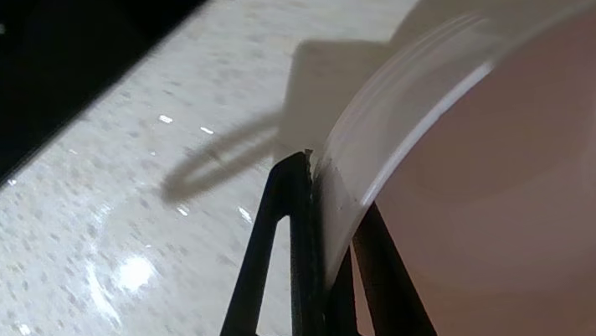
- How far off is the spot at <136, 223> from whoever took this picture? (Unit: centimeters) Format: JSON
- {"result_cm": 21.9}
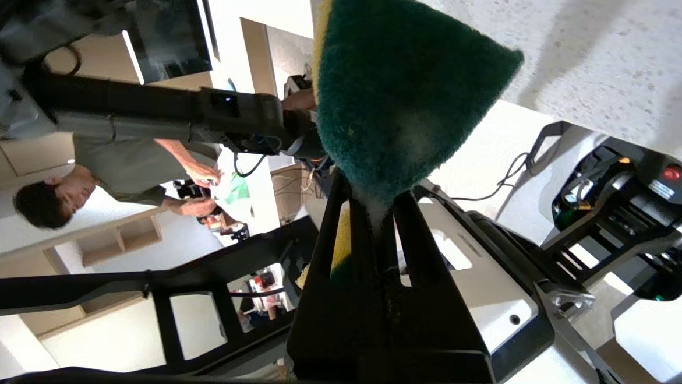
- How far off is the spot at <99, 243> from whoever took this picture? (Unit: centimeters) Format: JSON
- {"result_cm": 484.5}
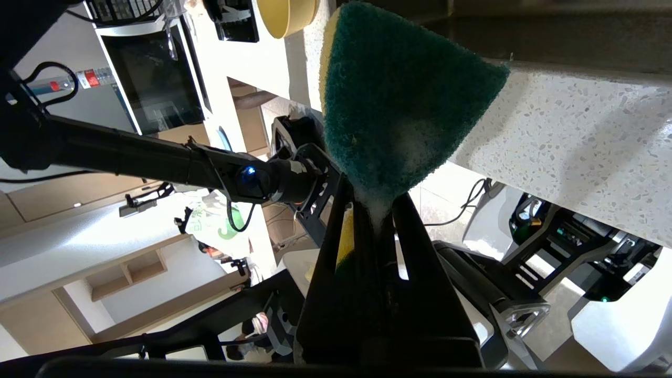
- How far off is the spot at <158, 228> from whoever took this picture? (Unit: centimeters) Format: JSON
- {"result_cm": 318.3}
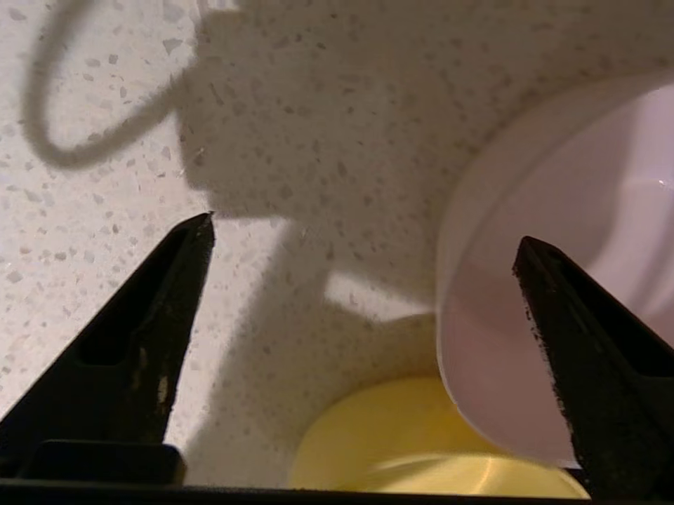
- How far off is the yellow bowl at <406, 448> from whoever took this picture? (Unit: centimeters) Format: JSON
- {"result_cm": 15.9}
